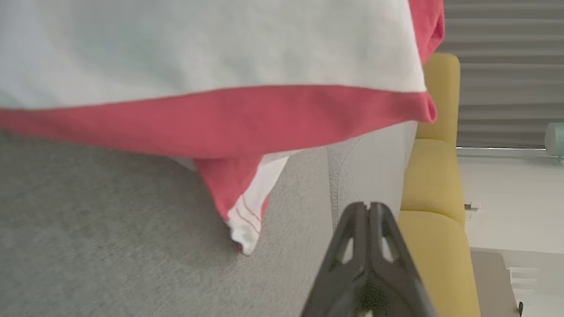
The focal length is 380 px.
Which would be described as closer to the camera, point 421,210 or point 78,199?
point 78,199

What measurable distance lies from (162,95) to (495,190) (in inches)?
110.64

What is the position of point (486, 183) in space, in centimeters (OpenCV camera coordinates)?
(151.5, 17.9, 256.2)

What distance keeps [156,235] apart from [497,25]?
375.7 centimetres

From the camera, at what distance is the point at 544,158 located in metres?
2.91

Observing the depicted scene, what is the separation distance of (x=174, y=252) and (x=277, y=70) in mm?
104

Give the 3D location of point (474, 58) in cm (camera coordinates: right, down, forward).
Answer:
(177.0, -95.1, 326.9)

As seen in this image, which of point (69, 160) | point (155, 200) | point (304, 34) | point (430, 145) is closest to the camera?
point (304, 34)

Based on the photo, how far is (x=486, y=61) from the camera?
323.9 centimetres

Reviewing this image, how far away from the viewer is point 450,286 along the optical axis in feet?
3.76

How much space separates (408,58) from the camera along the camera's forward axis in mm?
118

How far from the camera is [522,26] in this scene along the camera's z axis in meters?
3.05

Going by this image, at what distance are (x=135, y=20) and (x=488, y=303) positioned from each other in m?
1.75

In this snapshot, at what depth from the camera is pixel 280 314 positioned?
279mm

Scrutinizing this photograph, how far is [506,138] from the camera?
3391 millimetres

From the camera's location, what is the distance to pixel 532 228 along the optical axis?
6.248 ft

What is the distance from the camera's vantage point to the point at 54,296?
12.9 cm

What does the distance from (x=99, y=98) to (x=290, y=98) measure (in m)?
0.05

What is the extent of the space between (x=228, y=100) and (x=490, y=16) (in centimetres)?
375.7

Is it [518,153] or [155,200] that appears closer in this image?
[155,200]

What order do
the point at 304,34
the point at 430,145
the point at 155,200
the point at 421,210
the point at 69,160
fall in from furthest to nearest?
the point at 430,145, the point at 421,210, the point at 155,200, the point at 69,160, the point at 304,34

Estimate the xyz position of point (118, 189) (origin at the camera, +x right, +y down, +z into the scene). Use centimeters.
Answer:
(-5.8, 1.2, 15.2)

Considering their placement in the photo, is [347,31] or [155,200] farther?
[155,200]
